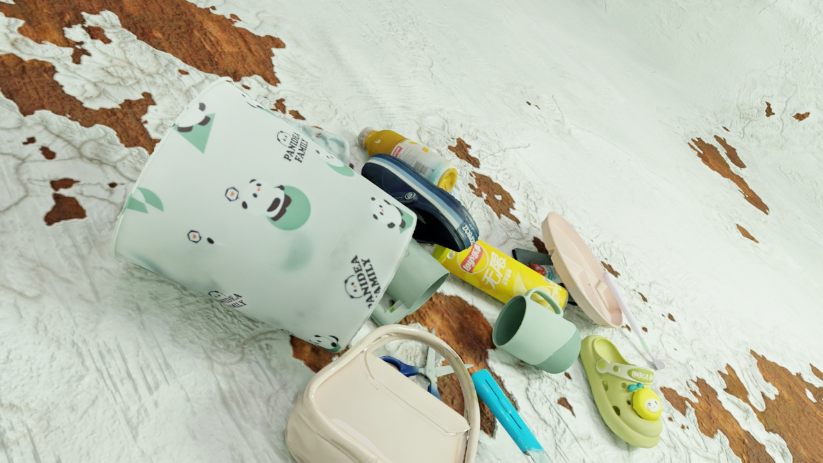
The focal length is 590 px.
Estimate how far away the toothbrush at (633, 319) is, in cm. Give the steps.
Edge pixels: (604, 270), (662, 369)
Physical size across the view ≈ 20.3 cm
Size in pixels = √((662 − 604)² + (369 − 270)²) = 115 px
Depth = focal length × physical size ÷ size in pixels = 590 × 20.3 ÷ 115 = 104.1 cm
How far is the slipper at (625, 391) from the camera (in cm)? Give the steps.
Edge pixels: (605, 337), (641, 448)
Physical size across the view ≈ 17.5 cm
Size in pixels = √((641 − 605)² + (448 − 337)²) = 117 px
Depth = focal length × physical size ÷ size in pixels = 590 × 17.5 ÷ 117 = 88.2 cm
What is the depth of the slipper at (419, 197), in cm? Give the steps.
Edge pixels: (372, 155), (466, 248)
Physical size across the view ≈ 19.7 cm
Size in pixels = √((466 − 372)² + (248 − 155)²) = 132 px
Depth = focal length × physical size ÷ size in pixels = 590 × 19.7 ÷ 132 = 88.1 cm
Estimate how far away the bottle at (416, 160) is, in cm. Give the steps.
Edge pixels: (359, 134), (457, 179)
Physical size across the view ≈ 18.1 cm
Size in pixels = √((457 − 359)² + (179 − 134)²) = 108 px
Depth = focal length × physical size ÷ size in pixels = 590 × 18.1 ÷ 108 = 98.9 cm
